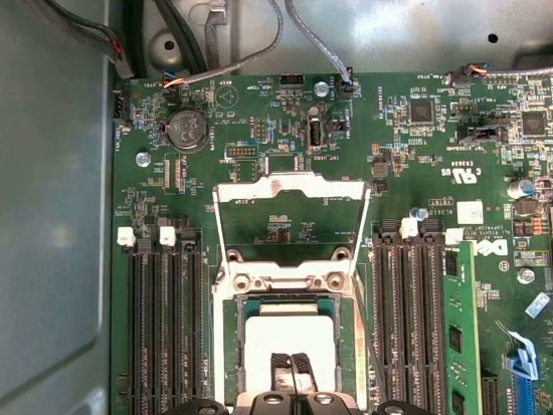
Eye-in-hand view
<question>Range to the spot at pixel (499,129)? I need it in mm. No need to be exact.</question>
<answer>206 millimeters</answer>
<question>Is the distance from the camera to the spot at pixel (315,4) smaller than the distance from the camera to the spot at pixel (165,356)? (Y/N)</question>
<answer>N</answer>
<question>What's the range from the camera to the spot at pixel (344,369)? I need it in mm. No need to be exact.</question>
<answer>199 millimeters</answer>
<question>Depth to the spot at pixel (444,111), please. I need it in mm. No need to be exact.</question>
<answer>210 millimeters</answer>
